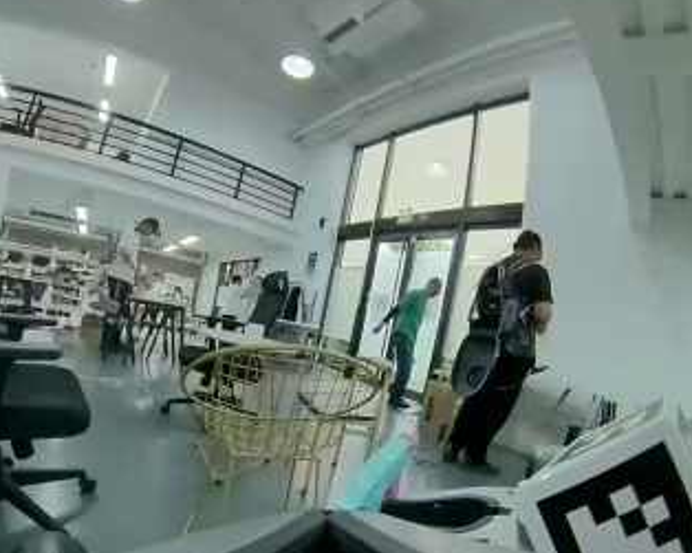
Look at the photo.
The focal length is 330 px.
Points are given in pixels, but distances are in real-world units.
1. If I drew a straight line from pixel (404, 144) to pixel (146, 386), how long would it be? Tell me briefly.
5.04 m
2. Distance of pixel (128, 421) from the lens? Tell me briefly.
Approximately 1.55 m.
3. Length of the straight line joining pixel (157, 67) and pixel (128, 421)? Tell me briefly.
approx 5.97 m
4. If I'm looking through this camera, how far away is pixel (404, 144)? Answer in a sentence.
I'd say 5.43 m.
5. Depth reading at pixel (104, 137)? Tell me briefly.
Close to 4.45 m.
